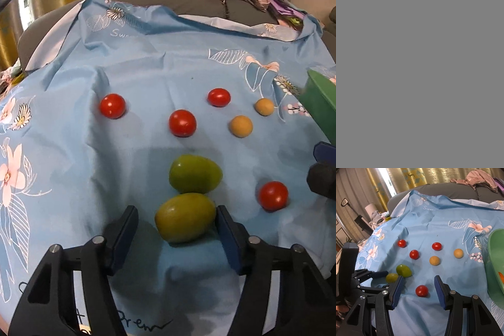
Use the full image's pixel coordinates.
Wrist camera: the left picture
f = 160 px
1. Which is nearer to the camera, would you say: the blue floral cloth located at (79, 144) or the spot at (266, 71)?
blue floral cloth located at (79, 144)
2. how far away is the spot at (83, 234) from the camera in this shot
Answer in centimeters. Round it.
11
3. I'm trying to figure out if the spot at (116, 92) or the spot at (289, 194) is closer to the camera. Which?
spot at (289, 194)
4. How far away does the spot at (148, 72) sit from the point where this was shot in centimeters? Round it.
22
5. distance from camera to the spot at (59, 214) in centimeters? Round it.
12
6. Could you estimate how far the spot at (290, 232) is from the camera in centimeters? Round it.
9
7. What is the distance between the blue floral cloth located at (79, 144) and the spot at (83, 234), measured point to point in centimeters? Round it.
8
